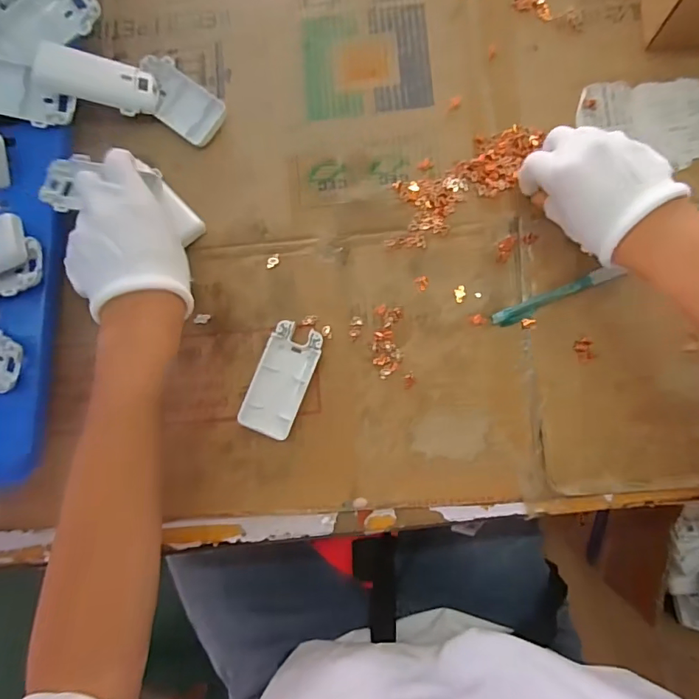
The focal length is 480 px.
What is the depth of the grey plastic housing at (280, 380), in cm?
41.4
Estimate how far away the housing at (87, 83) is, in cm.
42.5
